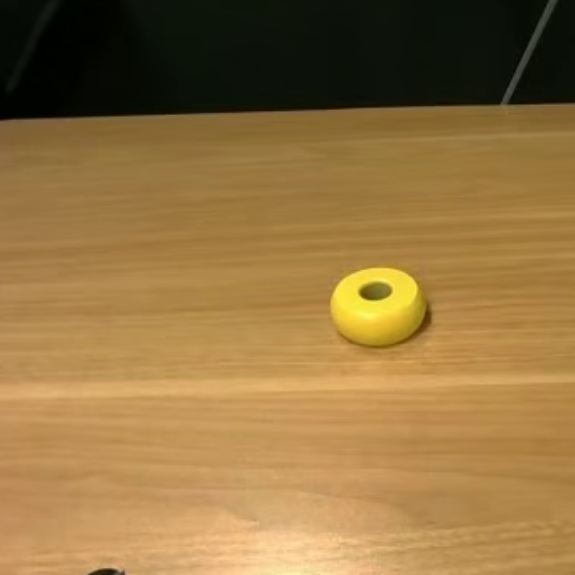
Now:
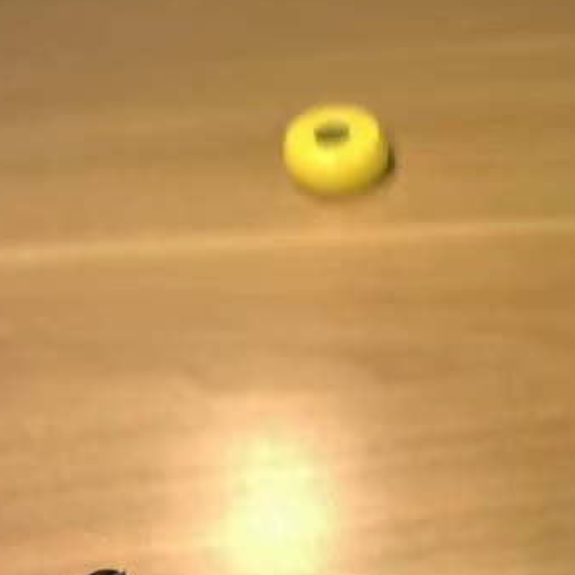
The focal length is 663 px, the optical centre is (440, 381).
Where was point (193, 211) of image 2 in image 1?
[245, 356]
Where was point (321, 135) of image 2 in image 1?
[365, 292]
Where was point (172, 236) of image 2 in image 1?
[226, 379]
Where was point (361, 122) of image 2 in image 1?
[402, 283]
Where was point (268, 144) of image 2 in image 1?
[318, 297]
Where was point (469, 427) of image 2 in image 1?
[498, 572]
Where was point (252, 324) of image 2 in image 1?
[295, 465]
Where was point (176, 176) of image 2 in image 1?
[231, 324]
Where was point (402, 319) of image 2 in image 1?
[435, 464]
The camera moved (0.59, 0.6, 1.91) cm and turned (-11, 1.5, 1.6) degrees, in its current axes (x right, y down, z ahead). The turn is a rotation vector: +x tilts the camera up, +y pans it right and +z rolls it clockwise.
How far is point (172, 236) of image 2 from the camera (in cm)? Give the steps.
Match in image 1: (226, 379)
Lens distortion: small
Without the rotation = (226, 379) rotated by (11, -1.5, -1.6) degrees = (201, 256)
Parallax in x = 201 - 172 = 29 px
Pixels from centre = 201 - 440 = -239 px
Depth = (focal length * move right - pixels from centre * move ahead) / parallax = (663 * 0.59 - (-239) * 1.91) / 29 = (391.17 - (-456.49)) / 29 = 847.66 / 29 = 29.2 cm
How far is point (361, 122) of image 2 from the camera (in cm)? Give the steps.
Match in image 1: (402, 283)
Lens distortion: small
Without the rotation = (402, 283) rotated by (11, -1.5, -1.6) degrees = (378, 149)
Parallax in y = 149 - 122 = 27 px
Pixels from centre = 149 - 381 = -232 px
Depth = (focal length * move down - pixels from centre * move ahead) / parallax = (663 * 0.6 - (-232) * 1.91) / 27 = (397.8 - (-443.12)) / 27 = 840.92 / 27 = 31.1 cm
